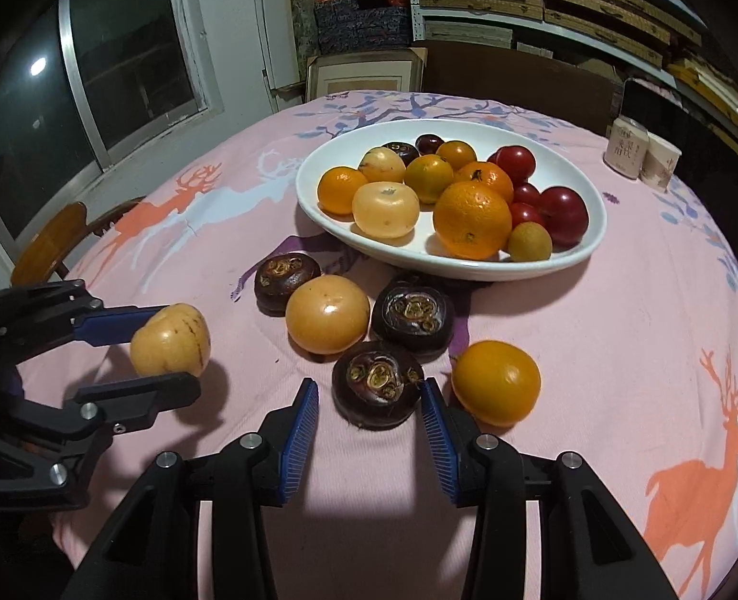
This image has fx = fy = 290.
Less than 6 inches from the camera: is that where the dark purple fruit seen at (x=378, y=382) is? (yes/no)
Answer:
yes
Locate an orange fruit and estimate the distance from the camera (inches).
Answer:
(x=495, y=379), 4.2 inches
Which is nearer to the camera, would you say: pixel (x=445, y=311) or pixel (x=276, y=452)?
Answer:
pixel (x=276, y=452)
